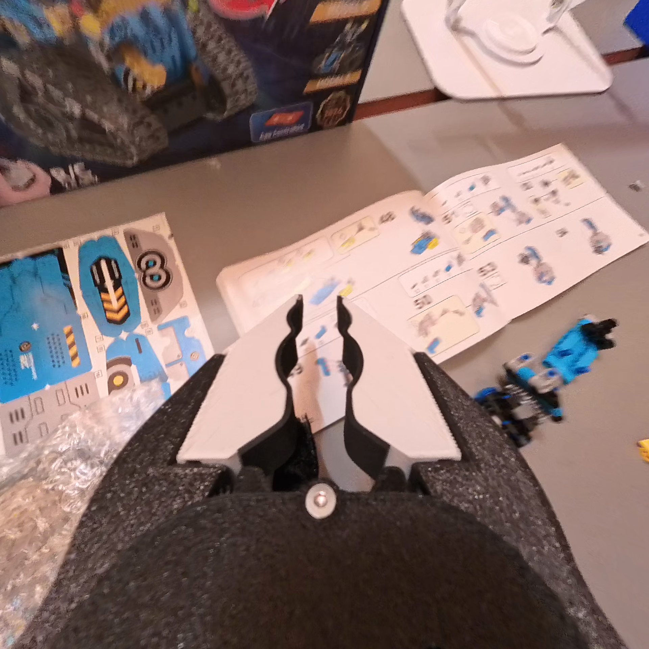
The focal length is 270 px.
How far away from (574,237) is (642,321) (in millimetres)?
90

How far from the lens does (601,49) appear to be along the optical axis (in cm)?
34.1

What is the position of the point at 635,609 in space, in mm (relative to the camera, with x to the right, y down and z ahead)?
(194, 177, 170)

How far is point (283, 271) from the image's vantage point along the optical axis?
20.2 centimetres

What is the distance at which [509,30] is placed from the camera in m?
0.31

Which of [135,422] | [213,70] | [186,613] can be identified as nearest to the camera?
[186,613]

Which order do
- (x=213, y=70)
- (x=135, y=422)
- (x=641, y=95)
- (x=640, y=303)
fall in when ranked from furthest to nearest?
(x=641, y=95) → (x=640, y=303) → (x=213, y=70) → (x=135, y=422)

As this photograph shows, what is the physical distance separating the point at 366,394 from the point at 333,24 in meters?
0.23

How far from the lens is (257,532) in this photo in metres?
0.05

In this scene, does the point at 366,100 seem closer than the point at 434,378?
No

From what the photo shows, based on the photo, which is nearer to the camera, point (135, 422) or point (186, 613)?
point (186, 613)

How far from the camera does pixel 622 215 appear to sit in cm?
26.2

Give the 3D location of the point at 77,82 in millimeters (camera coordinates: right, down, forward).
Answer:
(-134, -132, 148)

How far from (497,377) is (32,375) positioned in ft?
1.03

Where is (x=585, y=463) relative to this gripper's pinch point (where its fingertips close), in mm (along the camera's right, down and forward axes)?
(184, 113, 40)

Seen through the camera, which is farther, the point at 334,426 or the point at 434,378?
the point at 334,426

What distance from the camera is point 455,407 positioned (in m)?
0.07

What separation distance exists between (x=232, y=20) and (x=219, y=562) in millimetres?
234

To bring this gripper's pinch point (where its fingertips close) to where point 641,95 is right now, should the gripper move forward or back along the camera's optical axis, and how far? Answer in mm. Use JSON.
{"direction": "forward", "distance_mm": 170}

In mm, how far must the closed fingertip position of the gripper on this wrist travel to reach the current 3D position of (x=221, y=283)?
90

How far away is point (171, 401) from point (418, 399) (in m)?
0.07

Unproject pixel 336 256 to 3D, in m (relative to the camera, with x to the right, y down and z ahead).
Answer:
(0.009, -0.051, 0.203)

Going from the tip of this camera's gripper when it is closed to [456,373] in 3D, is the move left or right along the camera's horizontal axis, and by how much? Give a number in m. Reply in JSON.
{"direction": "right", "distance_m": 0.098}

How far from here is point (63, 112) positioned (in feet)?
0.52

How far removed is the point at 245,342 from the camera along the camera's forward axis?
0.10m

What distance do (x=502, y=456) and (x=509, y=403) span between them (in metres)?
0.14

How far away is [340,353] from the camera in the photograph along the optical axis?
0.19 metres
